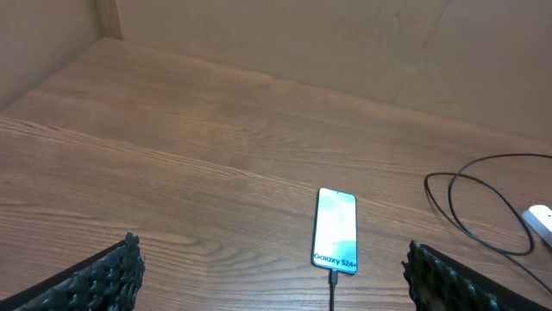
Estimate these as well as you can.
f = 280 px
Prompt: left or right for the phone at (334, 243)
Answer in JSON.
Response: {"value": "right"}

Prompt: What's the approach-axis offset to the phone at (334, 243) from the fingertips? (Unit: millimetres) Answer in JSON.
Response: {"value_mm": 291}

